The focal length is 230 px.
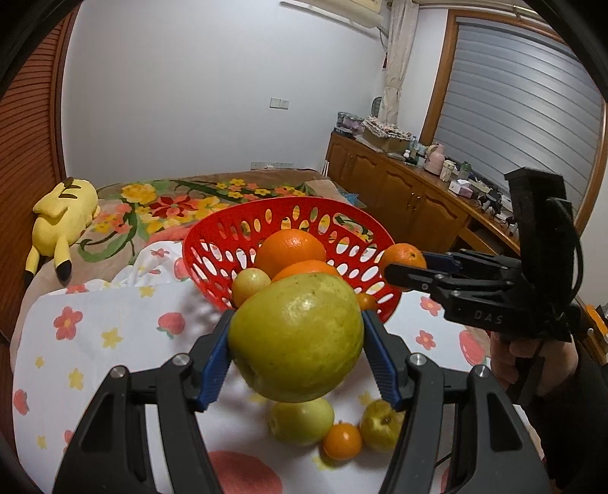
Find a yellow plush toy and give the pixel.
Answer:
[65, 217]

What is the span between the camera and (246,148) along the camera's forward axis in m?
1.900

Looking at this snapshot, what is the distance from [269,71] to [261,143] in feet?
2.213

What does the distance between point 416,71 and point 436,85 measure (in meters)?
0.292

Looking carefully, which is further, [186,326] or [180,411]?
[186,326]

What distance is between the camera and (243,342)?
85 millimetres

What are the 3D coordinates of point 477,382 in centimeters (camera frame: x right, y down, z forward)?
(6.3, 4.7, 5.5)

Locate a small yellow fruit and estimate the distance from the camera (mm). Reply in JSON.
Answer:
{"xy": [251, 283], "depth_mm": 233}

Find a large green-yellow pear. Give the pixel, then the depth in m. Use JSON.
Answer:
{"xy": [296, 338], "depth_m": 0.080}

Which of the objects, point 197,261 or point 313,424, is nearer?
point 313,424

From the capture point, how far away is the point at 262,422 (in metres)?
0.174

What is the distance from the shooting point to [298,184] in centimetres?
135.7

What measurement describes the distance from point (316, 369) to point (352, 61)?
97.86 inches

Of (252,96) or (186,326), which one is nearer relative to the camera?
(186,326)

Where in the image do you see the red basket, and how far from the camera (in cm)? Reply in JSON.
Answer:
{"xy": [213, 243], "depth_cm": 26.8}

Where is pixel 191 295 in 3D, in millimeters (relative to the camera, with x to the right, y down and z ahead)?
(-142, 56, 274)

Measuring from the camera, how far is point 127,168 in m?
1.475

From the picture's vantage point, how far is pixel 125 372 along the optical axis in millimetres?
58

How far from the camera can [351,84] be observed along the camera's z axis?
1.823 m

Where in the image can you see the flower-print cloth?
(95, 361)

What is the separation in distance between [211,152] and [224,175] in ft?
2.462

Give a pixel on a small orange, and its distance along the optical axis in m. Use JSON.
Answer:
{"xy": [342, 441], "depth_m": 0.147}

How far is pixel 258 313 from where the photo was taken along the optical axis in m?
0.089
